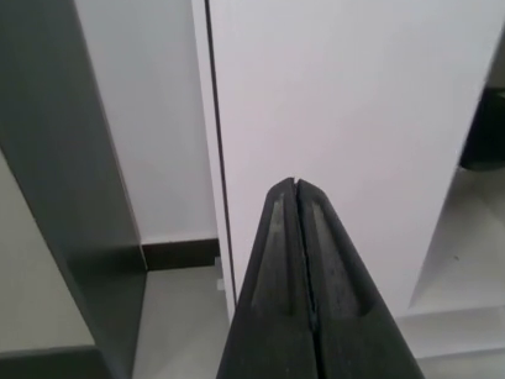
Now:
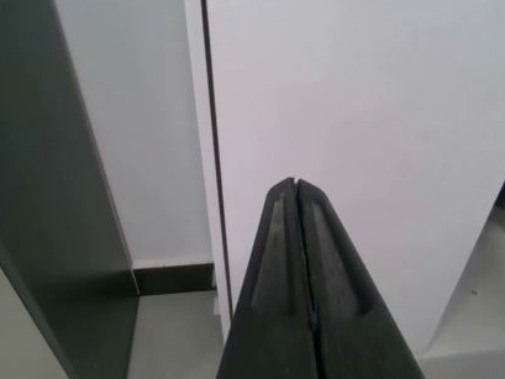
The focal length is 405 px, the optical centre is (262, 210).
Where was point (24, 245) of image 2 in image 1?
[50, 205]
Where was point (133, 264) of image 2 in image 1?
[142, 240]
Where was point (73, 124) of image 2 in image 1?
[87, 106]
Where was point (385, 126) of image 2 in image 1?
[357, 91]
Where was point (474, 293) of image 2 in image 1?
[456, 258]
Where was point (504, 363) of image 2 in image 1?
[485, 324]
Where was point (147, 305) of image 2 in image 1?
[155, 280]
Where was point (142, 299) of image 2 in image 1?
[150, 274]
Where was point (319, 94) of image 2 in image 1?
[299, 63]
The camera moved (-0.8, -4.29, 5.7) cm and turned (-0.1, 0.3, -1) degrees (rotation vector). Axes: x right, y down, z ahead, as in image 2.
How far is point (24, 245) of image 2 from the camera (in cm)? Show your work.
In image 1: (50, 205)
Lens distortion: small
Corrected for the turn = (50, 205) rotated by (0.1, -0.3, 1) degrees = (47, 201)
Shift in y = 201 - 245 = -44 px
Pixels from centre = 201 - 210 = -9 px
Depth = (focal length * move down - pixels from centre * move ahead) / shift = (405 * (-4.29) - (-9) * 5.7) / (-44) = (-1737.45 - (-51.3)) / (-44) = -1686.15 / (-44) = 38.3 cm
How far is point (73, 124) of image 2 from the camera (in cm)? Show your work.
In image 1: (87, 106)
Lens distortion: small
Corrected for the turn = (87, 106) rotated by (0.1, -0.3, 1) degrees = (86, 102)
Shift in y = 102 - 124 = -22 px
Pixels from centre = 102 - 210 = -108 px
Depth = (focal length * move down - pixels from centre * move ahead) / shift = (405 * (-4.29) - (-108) * 5.7) / (-22) = (-1737.45 - (-615.6)) / (-22) = -1121.85 / (-22) = 51.0 cm
